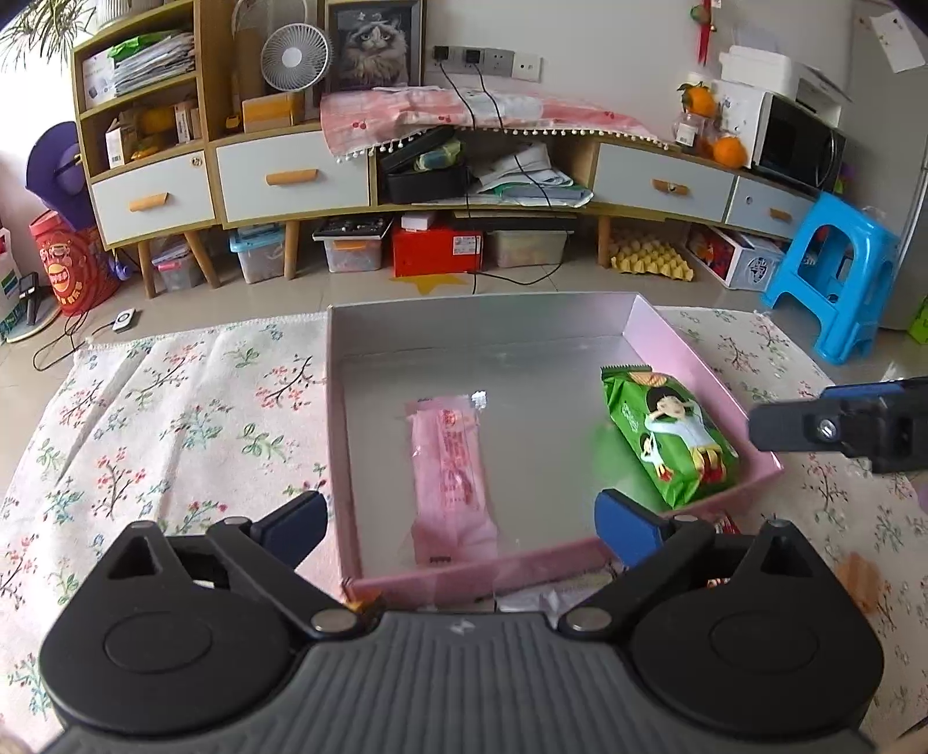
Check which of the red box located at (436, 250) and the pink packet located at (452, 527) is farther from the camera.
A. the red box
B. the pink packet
A
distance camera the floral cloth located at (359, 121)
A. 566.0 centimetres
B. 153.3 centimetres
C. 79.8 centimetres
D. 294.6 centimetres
C
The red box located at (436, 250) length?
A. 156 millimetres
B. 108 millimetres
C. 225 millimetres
C
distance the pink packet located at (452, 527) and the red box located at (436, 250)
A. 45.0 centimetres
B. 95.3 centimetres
B
